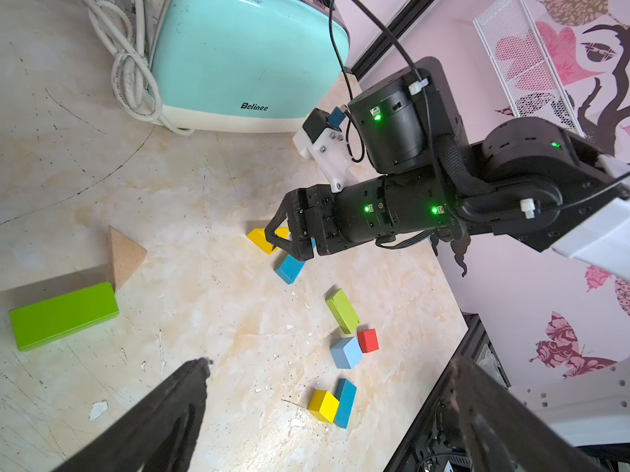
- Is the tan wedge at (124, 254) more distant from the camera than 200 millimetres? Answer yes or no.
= Yes.
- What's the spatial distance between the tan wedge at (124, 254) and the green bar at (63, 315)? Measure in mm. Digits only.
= 60
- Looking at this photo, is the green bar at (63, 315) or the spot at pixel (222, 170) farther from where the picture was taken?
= spot at pixel (222, 170)
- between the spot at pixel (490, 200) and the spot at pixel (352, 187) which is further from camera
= spot at pixel (352, 187)
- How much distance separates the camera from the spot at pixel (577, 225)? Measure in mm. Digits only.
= 162
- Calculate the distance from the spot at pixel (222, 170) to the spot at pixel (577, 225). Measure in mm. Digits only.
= 381
